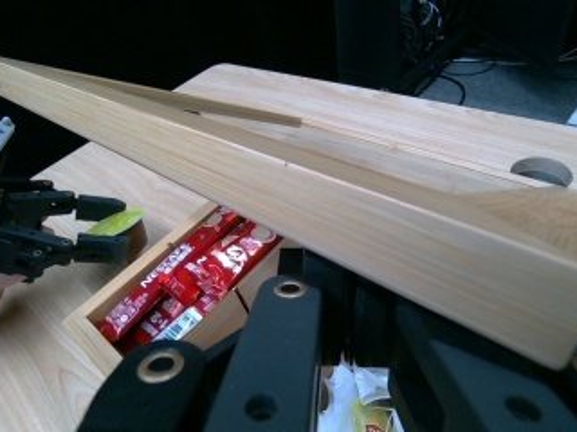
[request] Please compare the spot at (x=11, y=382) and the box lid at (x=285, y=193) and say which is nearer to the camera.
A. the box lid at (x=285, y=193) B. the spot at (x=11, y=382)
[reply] A
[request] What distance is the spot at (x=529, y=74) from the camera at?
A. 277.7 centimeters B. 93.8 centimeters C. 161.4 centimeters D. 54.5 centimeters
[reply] C
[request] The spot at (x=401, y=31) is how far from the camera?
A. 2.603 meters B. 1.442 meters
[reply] B
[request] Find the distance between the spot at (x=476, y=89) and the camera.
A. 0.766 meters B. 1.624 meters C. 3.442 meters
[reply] B
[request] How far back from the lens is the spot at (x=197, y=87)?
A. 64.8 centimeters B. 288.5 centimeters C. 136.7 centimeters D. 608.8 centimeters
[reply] A
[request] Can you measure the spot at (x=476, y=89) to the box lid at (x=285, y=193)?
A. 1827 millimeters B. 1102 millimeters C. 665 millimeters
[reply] A
